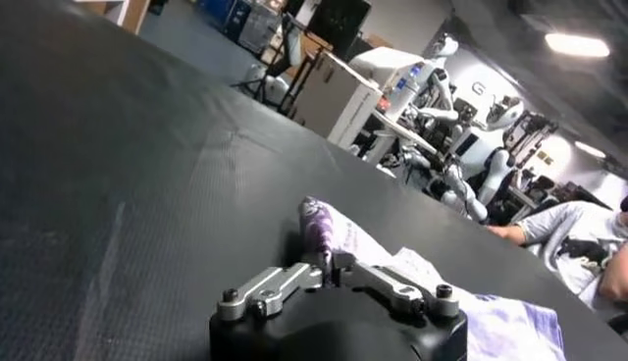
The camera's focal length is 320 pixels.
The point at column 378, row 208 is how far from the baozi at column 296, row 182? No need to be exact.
I can't find the baozi in this picture.
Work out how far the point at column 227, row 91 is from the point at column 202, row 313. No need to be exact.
The segment joining the point at column 227, row 91 and the point at column 202, row 313 has a length of 43 centimetres.
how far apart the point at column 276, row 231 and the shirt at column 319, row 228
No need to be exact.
As the crow flies, the point at column 276, row 231 to the shirt at column 319, row 228 is 4 centimetres.
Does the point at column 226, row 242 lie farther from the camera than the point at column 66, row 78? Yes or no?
No.
